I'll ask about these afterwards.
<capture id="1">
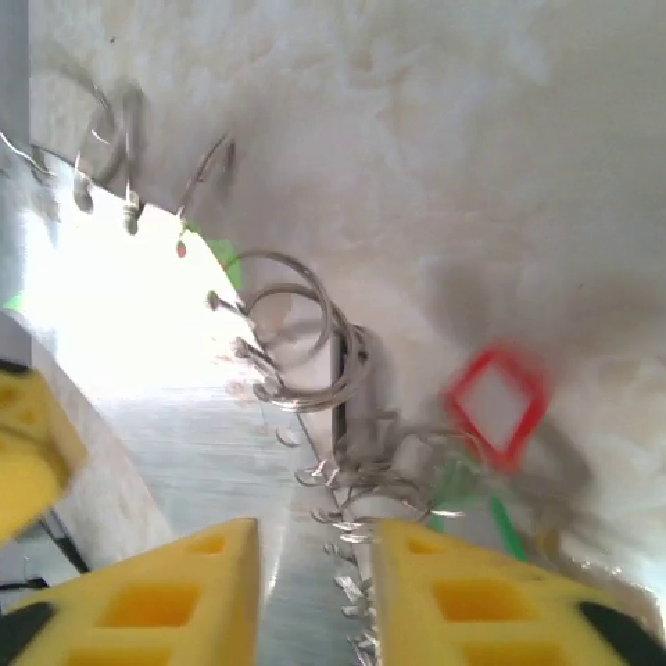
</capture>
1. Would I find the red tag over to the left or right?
Right
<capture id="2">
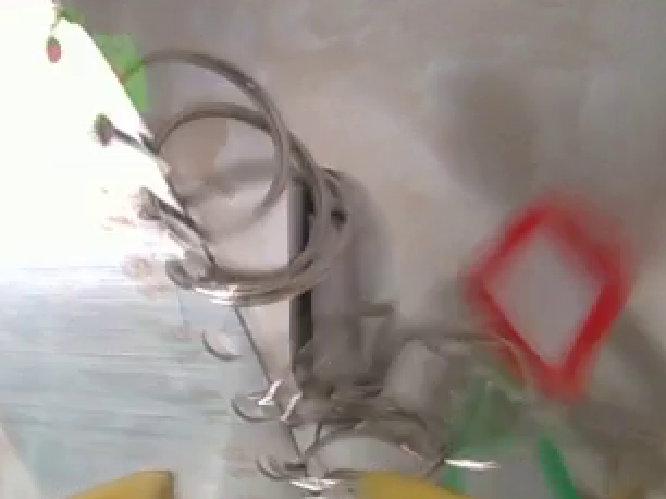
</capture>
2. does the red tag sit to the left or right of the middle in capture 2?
Right
